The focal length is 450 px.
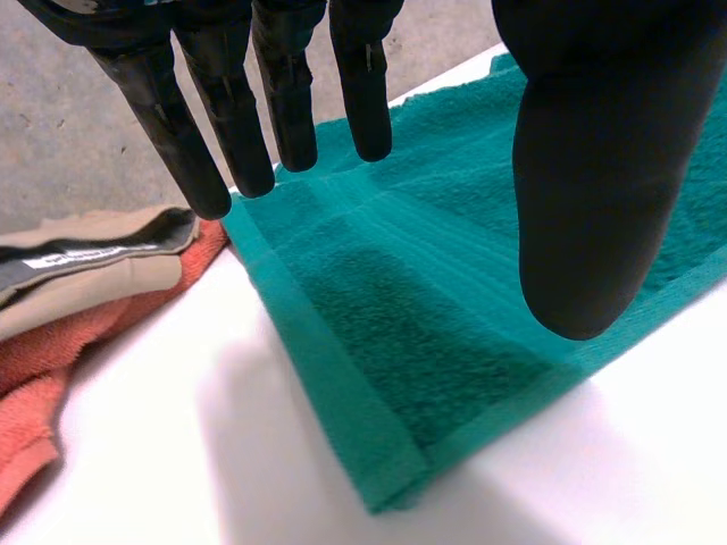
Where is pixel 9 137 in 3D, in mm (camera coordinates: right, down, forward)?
(-387, -151, 481)

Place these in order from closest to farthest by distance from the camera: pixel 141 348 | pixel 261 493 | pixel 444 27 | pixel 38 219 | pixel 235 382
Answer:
pixel 261 493 → pixel 235 382 → pixel 141 348 → pixel 38 219 → pixel 444 27

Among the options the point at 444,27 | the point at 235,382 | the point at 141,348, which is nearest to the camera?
the point at 235,382

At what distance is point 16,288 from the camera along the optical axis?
0.222 m

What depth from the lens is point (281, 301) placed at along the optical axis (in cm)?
23.2

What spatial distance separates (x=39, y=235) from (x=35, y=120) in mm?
323

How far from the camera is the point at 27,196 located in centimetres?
50.0

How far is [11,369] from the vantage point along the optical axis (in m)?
0.205

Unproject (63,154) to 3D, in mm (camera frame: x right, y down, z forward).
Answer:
(-346, -140, 508)

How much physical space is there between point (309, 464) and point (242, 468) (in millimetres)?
25

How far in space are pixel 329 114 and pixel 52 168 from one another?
1.182ft

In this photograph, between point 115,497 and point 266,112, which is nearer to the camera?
point 115,497

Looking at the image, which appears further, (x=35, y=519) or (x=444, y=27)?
(x=444, y=27)

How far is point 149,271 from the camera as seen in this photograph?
26.5cm

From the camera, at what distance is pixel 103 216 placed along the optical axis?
0.316m

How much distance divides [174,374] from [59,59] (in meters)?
0.466

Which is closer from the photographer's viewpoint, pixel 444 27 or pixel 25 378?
pixel 25 378

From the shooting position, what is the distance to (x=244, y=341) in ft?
0.705

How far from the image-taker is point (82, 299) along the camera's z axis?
224mm

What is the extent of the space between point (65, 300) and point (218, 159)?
1.362 ft

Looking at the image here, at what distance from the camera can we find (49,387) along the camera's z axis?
214mm

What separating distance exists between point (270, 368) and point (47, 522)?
0.094m

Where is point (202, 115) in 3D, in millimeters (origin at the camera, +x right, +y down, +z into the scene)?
(-208, -207, 569)
